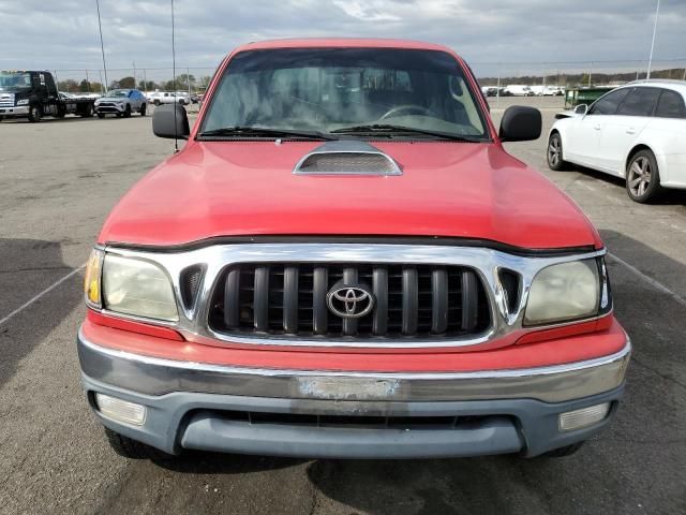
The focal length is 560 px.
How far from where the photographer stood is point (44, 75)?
26.9 meters

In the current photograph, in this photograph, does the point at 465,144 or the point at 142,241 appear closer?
the point at 142,241

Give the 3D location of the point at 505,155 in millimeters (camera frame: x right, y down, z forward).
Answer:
(882, -556, 3053)

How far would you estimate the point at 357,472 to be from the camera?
249 cm

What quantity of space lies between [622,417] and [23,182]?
10137 mm

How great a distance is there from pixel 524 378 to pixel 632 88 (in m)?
8.10

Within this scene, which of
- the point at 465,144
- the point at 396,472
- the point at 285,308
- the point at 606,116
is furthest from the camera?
the point at 606,116

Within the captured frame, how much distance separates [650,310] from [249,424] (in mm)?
3638

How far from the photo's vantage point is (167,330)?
1947mm

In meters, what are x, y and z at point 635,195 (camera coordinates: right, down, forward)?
(4.18, -0.88, 8.05)

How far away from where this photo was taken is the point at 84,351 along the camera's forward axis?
2.02m

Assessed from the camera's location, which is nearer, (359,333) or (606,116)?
(359,333)

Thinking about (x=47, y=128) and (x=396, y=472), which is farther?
(x=47, y=128)

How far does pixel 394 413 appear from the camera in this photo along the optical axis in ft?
6.02

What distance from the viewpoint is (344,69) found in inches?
137

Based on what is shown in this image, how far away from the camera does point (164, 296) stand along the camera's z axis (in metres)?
1.95

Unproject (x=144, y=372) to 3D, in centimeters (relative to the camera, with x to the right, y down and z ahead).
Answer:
(-67, 39, 189)

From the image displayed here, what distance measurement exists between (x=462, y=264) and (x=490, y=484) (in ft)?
3.73

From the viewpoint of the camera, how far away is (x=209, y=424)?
6.20ft

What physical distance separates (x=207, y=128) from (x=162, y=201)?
4.03 ft

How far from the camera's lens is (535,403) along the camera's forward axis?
6.16ft

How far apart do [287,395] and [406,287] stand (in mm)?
525

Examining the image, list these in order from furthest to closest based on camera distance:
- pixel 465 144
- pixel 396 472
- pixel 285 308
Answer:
pixel 465 144
pixel 396 472
pixel 285 308
